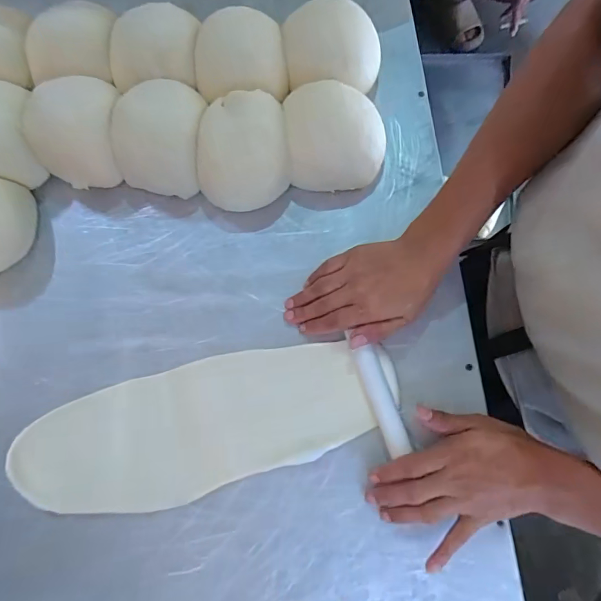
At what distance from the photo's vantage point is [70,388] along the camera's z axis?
42.6 centimetres

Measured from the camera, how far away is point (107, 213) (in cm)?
46.8

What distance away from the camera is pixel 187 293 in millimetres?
444

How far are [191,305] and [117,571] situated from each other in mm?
260

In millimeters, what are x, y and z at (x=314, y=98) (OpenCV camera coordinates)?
(15, -216, 442)

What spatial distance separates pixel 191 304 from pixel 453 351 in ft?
0.91

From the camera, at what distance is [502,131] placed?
328 mm

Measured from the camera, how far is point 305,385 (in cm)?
41.5

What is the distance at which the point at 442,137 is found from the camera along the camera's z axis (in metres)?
1.38

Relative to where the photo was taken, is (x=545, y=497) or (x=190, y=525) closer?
(x=545, y=497)

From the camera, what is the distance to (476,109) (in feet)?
4.55

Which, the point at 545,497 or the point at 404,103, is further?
the point at 404,103

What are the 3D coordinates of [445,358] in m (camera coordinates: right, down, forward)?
(0.148, 0.059, 0.418)

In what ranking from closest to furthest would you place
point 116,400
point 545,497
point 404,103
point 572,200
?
point 572,200, point 545,497, point 116,400, point 404,103

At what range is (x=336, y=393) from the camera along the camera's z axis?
41.3 centimetres

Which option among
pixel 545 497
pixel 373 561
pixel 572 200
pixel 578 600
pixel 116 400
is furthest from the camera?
pixel 578 600

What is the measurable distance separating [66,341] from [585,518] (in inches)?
19.46

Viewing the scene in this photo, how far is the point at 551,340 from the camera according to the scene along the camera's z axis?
1.043ft

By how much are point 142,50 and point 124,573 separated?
0.52m

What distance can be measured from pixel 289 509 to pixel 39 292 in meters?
0.35

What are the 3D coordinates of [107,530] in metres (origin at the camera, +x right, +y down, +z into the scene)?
(-0.183, 0.217, 0.390)

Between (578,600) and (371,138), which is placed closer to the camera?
(371,138)

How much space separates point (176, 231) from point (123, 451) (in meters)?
0.23
